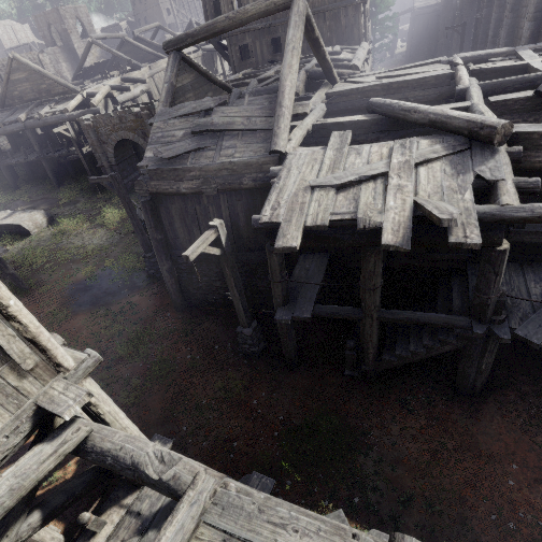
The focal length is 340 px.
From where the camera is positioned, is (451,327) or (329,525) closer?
(329,525)

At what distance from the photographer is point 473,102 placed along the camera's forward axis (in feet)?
30.9

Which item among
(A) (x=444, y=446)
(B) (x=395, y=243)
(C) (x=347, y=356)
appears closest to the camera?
(B) (x=395, y=243)

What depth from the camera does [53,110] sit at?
83.1ft

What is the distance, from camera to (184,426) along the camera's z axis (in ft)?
31.0

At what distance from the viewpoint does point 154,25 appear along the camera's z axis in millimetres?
40832

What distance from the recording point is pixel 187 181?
10473 mm

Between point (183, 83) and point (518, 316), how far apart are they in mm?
12993

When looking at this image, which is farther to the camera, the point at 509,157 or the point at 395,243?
the point at 509,157

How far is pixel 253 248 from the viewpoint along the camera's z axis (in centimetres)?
1120

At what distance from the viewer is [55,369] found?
16.2ft

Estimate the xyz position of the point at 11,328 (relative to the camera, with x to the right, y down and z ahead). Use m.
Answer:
(-3.44, 0.77, 4.41)

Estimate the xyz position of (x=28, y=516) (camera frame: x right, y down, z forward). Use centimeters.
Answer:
(-365, 370, 481)

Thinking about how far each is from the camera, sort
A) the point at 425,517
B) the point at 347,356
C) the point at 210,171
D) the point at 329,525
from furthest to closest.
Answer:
the point at 210,171
the point at 347,356
the point at 425,517
the point at 329,525

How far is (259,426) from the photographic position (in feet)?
29.9

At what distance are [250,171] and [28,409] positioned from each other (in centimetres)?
743

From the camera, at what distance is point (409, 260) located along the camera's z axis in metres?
9.66

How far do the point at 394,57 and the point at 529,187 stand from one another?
53.5 meters

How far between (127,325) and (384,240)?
11.0 meters

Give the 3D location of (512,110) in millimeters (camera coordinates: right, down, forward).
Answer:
(6138, -4055, 9299)

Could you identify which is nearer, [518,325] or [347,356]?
[518,325]

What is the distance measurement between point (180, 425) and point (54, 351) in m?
5.68

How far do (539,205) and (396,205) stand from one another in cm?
222
